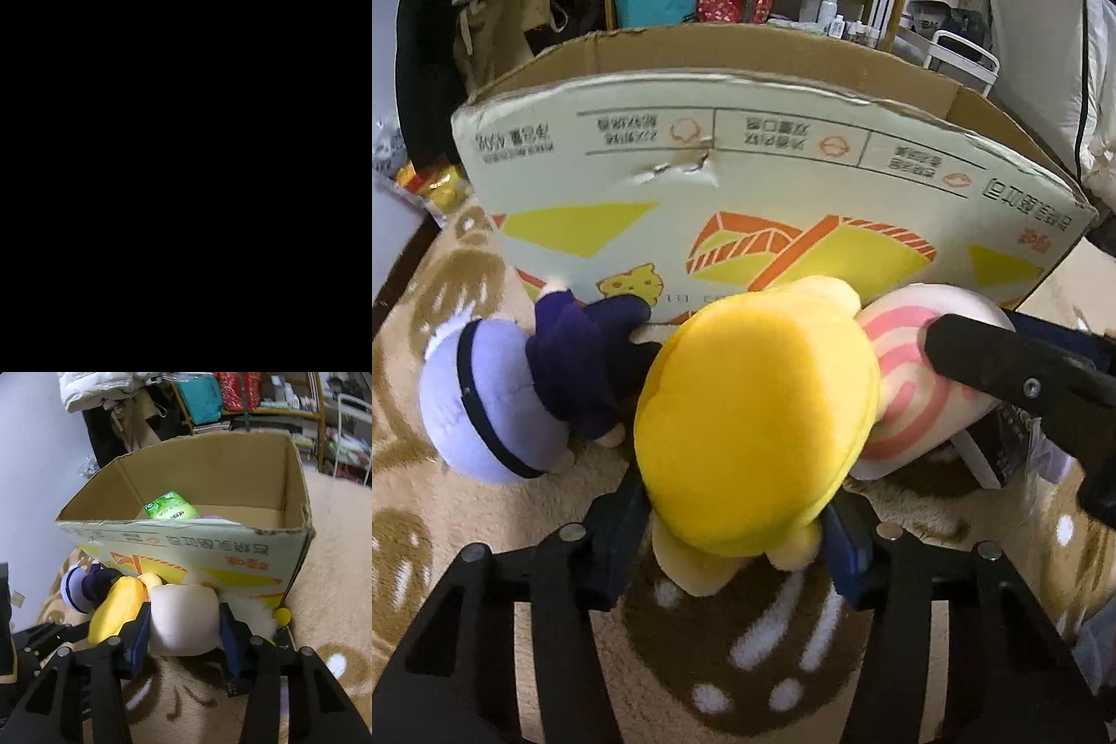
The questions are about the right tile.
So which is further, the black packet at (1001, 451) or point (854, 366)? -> The black packet at (1001, 451).
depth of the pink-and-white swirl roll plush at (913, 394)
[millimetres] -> 102 millimetres.
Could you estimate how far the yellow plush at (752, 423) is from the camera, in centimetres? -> 9.2 centimetres.
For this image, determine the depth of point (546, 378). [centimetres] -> 10.5 centimetres.
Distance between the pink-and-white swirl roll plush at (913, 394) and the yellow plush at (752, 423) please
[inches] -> 2.1 inches.
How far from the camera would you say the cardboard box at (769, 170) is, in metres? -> 0.088 metres.
